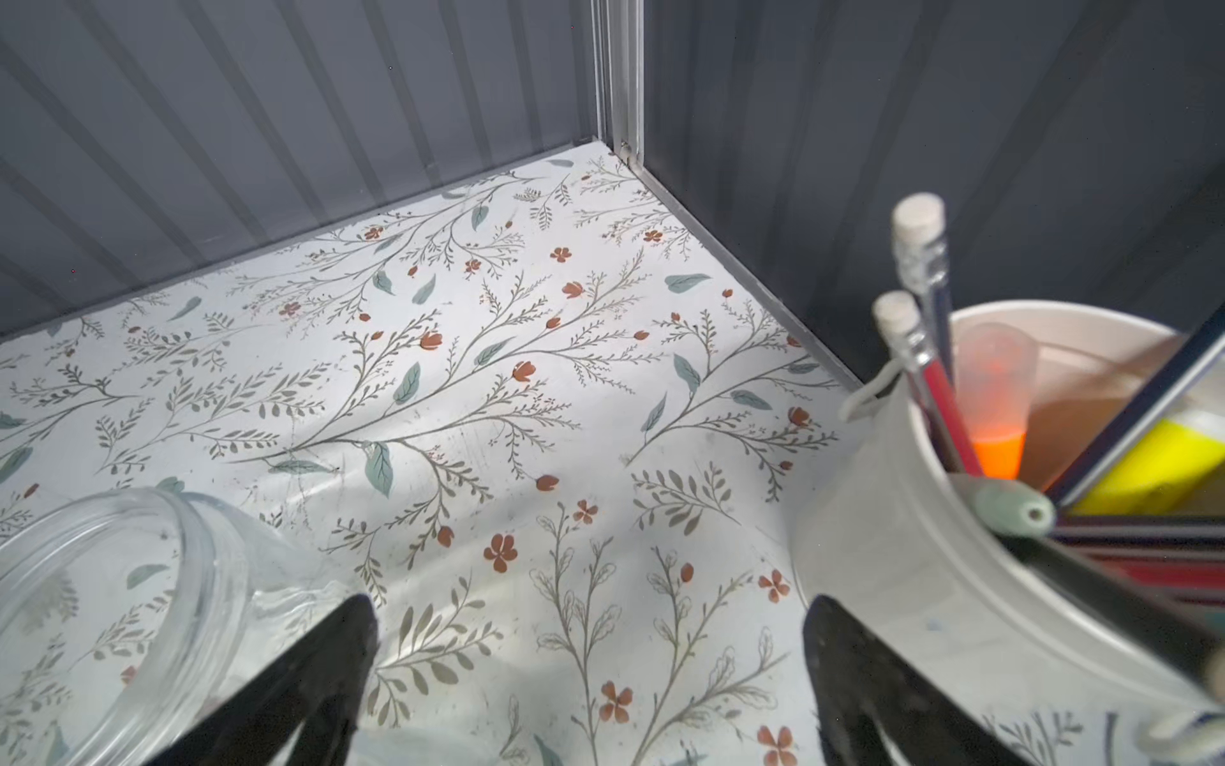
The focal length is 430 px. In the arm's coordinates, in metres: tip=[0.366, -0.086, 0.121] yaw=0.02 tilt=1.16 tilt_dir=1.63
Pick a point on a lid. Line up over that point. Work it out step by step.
Lid: at (112, 618)
Where the gripper would land: (616, 686)
Offset right in the image ≈ -0.248 m
Offset up in the image ≈ 0.025 m
Image right, in the arm's axes = (cos(yaw), sin(yaw)) = (cos(0.02), sin(0.02)) = (1.000, 0.020)
Image up, in the arm's axes = (-sin(yaw), cos(yaw)) = (-0.020, 1.000)
Move = offset right * image right + offset up * image up = -0.248 * (1.000, 0.020) + 0.025 * (-0.020, 1.000) = (-0.248, 0.020) m
Goal = tip + move = (0.366, -0.086) + (-0.248, 0.020) = (0.118, -0.066) m
Distance to move = sqrt((-0.248)^2 + 0.020^2) = 0.249 m
Lined up already (within 0.02 m)? 0.249 >= 0.02, so no
